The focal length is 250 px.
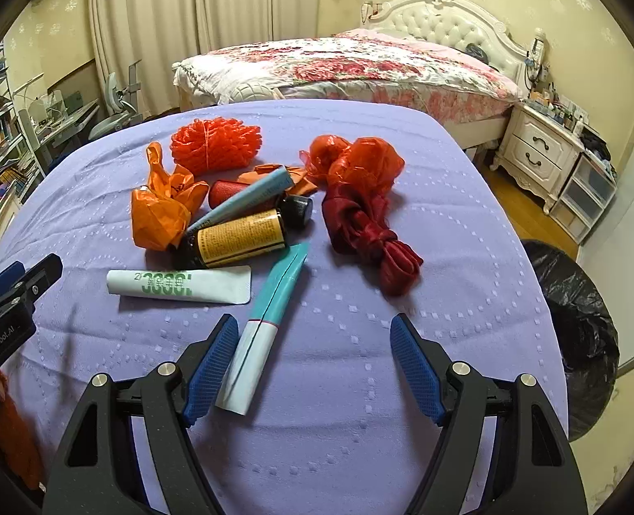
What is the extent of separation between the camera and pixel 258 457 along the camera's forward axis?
83 mm

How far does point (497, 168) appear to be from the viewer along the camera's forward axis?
4.494 feet

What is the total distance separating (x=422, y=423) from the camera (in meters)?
0.090

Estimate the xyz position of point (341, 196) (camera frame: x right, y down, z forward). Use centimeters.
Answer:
(1.3, -3.4, 13.8)

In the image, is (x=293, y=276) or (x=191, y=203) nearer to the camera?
(x=293, y=276)

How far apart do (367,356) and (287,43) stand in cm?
157.8

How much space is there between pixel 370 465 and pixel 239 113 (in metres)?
0.381

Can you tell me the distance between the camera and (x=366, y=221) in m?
0.136

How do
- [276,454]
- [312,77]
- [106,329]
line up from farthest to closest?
[312,77]
[106,329]
[276,454]

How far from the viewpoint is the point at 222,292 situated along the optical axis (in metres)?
0.131

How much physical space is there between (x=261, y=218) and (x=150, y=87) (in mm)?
2800

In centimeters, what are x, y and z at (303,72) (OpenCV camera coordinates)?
(-3.0, -42.9, 47.6)

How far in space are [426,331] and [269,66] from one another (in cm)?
63.1

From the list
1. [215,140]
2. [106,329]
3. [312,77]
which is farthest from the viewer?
[312,77]

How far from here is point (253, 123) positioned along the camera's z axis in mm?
274

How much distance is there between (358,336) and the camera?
0.119 m

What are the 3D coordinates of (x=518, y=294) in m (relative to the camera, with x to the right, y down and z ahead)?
(0.133, 0.025, 0.127)

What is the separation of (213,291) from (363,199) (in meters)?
0.098

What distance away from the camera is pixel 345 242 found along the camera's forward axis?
0.456 ft

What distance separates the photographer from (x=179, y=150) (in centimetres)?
17.5

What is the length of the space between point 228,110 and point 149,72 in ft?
8.210

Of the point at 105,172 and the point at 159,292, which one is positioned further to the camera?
the point at 105,172

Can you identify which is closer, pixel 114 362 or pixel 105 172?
pixel 114 362
